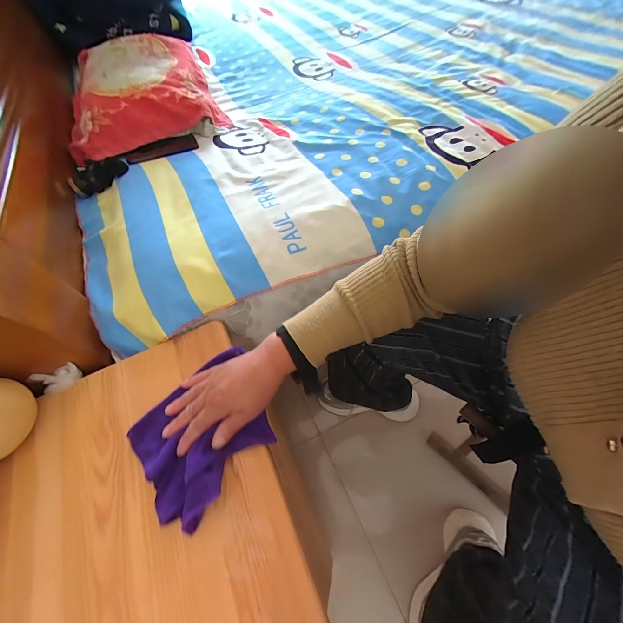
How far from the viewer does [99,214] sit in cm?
55.9

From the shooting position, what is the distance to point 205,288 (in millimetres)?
430

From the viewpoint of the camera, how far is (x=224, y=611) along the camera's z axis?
0.27 m

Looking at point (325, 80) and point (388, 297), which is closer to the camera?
point (388, 297)

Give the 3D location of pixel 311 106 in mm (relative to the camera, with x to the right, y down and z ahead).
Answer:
(-1, -561, 765)

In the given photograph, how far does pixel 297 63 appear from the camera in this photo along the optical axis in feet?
2.99

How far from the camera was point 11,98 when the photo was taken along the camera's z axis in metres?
0.55

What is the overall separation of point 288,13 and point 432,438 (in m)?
1.52

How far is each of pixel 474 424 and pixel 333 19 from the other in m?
1.44

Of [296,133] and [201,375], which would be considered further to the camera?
[296,133]

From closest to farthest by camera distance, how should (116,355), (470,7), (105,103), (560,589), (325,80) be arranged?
(560,589) → (116,355) → (105,103) → (325,80) → (470,7)

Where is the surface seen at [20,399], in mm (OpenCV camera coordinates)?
(-360, 109, 345)

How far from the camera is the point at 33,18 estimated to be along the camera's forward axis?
0.85m

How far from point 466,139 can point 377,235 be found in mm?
319

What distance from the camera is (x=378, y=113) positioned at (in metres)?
0.68

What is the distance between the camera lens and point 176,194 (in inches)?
21.38

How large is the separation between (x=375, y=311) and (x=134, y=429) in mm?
339

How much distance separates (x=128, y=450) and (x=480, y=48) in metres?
1.27

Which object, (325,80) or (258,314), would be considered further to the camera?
(325,80)

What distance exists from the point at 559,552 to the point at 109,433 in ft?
1.81

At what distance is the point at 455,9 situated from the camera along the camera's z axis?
3.054 feet

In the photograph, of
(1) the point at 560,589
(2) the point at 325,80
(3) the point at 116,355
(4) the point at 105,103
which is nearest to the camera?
(1) the point at 560,589

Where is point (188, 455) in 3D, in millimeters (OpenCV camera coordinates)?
(-141, 165, 320)
